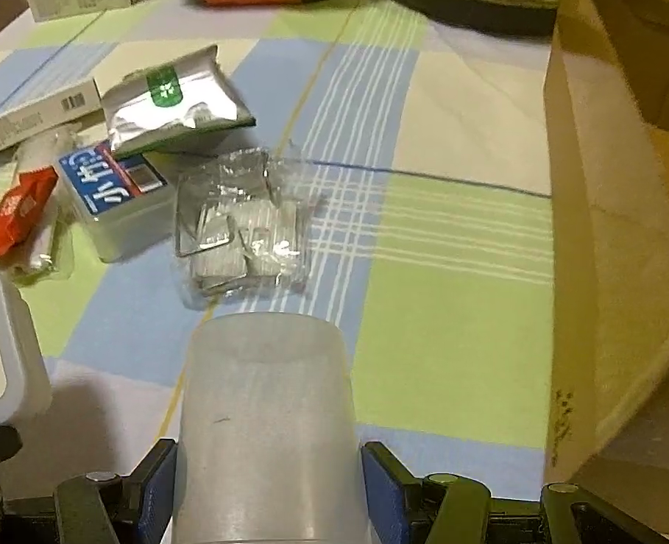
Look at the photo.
In this image, the depth of pixel 252,317 is roughly 0.147 meters.
In the depth comparison of pixel 139,101 and pixel 624,280, the closer one is pixel 624,280.
Pixel 117,467 appears at a camera distance of 0.219 meters.
Pixel 418,135 lies at roughly 0.375 meters from the camera.
